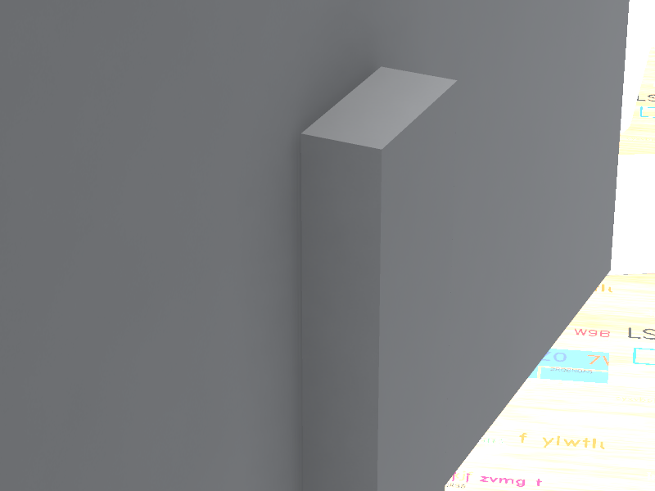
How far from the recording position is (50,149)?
474mm

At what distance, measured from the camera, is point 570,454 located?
96.0 cm

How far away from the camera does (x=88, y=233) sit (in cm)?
49.8

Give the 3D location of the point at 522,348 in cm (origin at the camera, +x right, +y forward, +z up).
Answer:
(7.7, 83.5, -4.1)

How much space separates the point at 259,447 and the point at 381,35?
0.426 feet

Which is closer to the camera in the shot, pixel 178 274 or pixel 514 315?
pixel 178 274

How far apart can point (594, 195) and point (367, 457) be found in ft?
0.930

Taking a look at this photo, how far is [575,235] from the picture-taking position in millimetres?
870

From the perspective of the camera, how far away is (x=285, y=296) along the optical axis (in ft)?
2.004

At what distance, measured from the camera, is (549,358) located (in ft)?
3.402

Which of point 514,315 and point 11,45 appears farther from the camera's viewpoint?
point 514,315

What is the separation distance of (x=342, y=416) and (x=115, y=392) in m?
0.120

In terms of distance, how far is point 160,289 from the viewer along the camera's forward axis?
537mm

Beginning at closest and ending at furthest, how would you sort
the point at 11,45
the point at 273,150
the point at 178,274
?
1. the point at 11,45
2. the point at 178,274
3. the point at 273,150

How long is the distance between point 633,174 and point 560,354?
0.157 m

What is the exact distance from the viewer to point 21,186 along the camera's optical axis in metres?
0.466

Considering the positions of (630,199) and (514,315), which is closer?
(514,315)

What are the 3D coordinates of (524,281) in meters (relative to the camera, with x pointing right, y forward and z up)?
(0.077, 0.819, -0.014)

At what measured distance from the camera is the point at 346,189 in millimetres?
595

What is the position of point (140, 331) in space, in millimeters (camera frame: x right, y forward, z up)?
(-47, 532, -22)

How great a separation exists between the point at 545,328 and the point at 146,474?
337mm

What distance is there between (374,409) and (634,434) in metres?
0.376

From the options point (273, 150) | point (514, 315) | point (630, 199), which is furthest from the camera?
point (630, 199)
